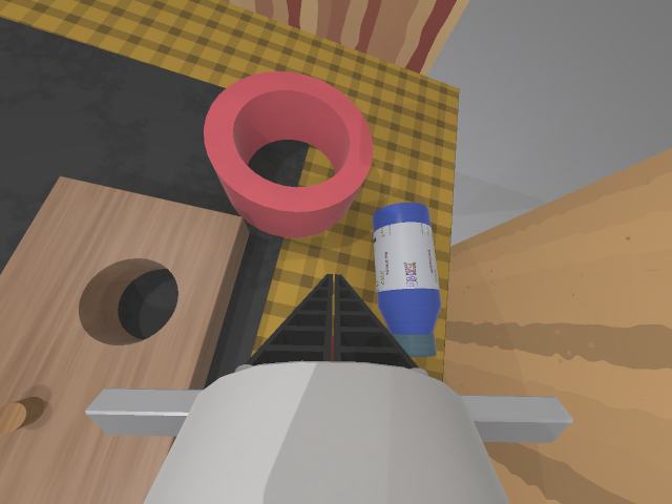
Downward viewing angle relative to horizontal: 71°
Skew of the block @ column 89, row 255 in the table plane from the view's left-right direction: 81°
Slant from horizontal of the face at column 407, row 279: 25°
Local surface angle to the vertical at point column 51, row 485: 90°
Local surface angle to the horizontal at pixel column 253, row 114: 90°
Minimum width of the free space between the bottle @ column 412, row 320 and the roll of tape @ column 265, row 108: 2cm
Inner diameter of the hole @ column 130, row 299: 5cm
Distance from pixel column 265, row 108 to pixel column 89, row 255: 14cm
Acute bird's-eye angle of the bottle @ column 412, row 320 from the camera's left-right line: 89°
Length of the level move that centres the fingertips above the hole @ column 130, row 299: 11cm
